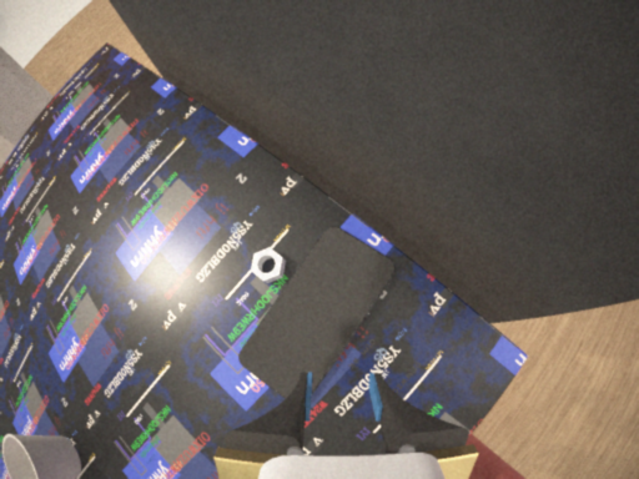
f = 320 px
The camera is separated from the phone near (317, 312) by 25.9 cm.
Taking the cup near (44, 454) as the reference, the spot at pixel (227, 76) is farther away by 18.1 cm.
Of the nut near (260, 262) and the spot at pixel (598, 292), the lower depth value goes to the spot at pixel (598, 292).
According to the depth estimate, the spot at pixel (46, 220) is 34.4 cm from the camera.
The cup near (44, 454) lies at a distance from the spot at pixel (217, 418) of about 22.3 cm.
